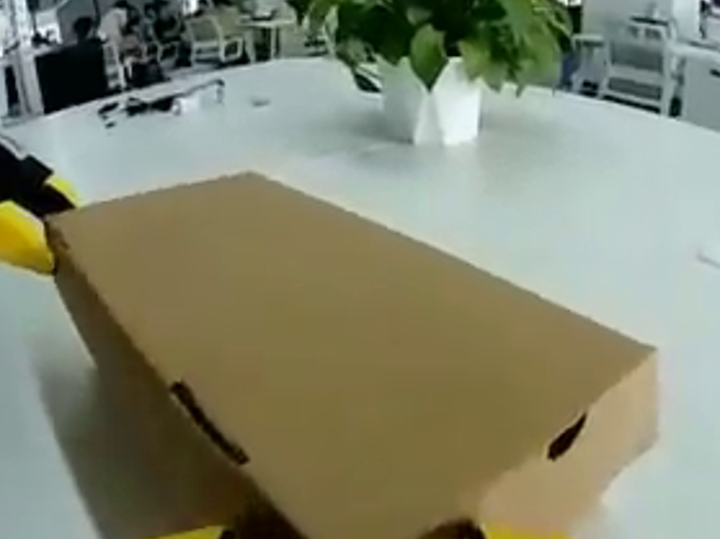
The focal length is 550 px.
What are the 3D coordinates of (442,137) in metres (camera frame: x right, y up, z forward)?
(0.116, 0.185, 0.742)

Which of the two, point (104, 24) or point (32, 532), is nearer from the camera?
point (32, 532)

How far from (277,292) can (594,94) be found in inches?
140.17

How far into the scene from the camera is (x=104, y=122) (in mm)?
1139

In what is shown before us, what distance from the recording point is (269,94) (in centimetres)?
119.8

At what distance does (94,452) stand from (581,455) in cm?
25.5

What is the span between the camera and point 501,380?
0.144 meters

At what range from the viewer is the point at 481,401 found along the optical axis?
0.447 feet

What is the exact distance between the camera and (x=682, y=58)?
2.538 meters

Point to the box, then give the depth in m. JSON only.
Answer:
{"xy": [323, 344], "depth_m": 0.160}

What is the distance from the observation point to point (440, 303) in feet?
0.586

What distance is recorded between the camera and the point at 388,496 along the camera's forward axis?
0.359 feet

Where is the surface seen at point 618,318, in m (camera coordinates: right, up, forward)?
(0.187, -0.034, 0.361)

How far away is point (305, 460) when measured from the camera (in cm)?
12.0

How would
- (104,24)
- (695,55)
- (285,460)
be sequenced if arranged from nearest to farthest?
(285,460) < (695,55) < (104,24)

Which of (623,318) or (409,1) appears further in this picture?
(409,1)

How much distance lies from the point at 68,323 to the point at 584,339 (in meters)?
0.380

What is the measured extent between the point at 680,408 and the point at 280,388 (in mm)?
256

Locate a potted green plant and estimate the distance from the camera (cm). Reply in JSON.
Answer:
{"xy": [437, 9], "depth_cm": 61.5}
